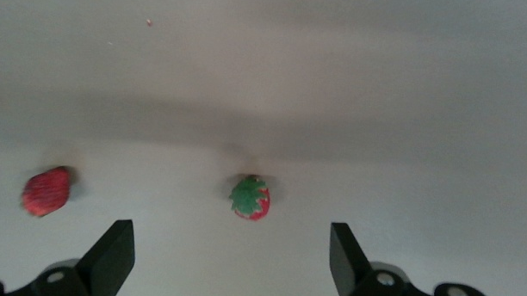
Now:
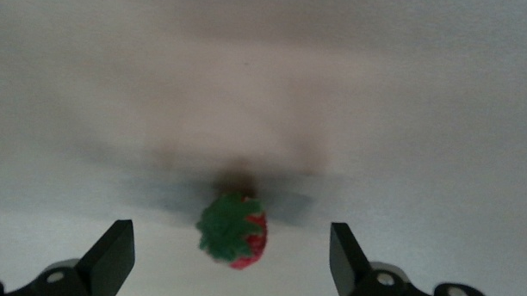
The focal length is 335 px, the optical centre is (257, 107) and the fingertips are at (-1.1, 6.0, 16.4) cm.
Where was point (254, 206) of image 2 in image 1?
[262, 184]
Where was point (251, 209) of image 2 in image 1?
[260, 185]
